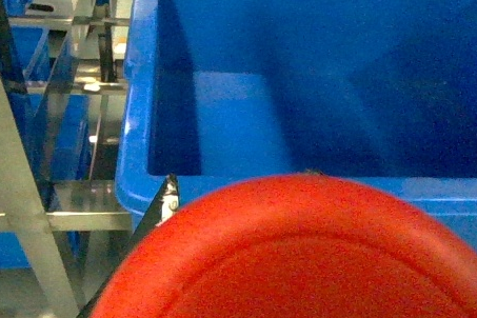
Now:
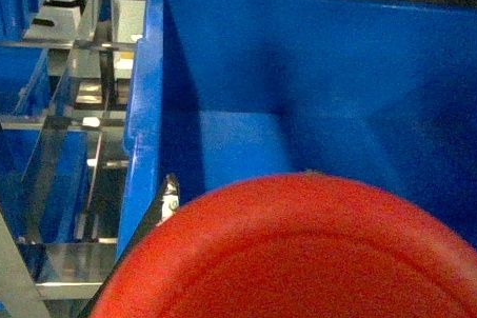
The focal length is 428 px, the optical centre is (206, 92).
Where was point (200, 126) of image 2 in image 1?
[194, 85]
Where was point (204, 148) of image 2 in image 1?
[198, 104]
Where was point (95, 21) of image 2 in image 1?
[93, 0]
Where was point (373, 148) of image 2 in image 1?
[355, 104]
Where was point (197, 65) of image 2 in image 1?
[190, 27]
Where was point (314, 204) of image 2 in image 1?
on the gripper
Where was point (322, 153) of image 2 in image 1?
[307, 108]
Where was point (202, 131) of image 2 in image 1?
[196, 89]
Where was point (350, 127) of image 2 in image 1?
[334, 86]
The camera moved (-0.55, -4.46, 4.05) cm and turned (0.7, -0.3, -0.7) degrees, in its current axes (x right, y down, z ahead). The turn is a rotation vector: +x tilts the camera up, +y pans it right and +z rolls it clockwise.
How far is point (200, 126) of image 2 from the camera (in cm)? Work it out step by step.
In image 1: (194, 85)
Lens distortion: small
With the camera's turn undone = (194, 85) rotated by (-0.7, 0.3, 0.7) degrees = (196, 90)
Shift in y = 90 − 126 = -36 px
Pixels from centre = 90 − 92 = -2 px
Depth = (focal length × move down − pixels from centre × move ahead) / shift = (428 × (-4.46) − (-2) × 4.05) / (-36) = (-1908.88 − (-8.1)) / (-36) = -1900.78 / (-36) = 52.8 cm
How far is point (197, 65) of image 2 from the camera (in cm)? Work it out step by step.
In image 1: (190, 27)
Lens distortion: small
With the camera's turn undone = (190, 27) rotated by (-0.7, 0.3, 0.7) degrees = (193, 32)
Shift in y = 32 − 65 = -33 px
Pixels from centre = 32 − 92 = -60 px
Depth = (focal length × move down − pixels from centre × move ahead) / shift = (428 × (-4.46) − (-60) × 4.05) / (-33) = (-1908.88 − (-243)) / (-33) = -1665.88 / (-33) = 50.5 cm
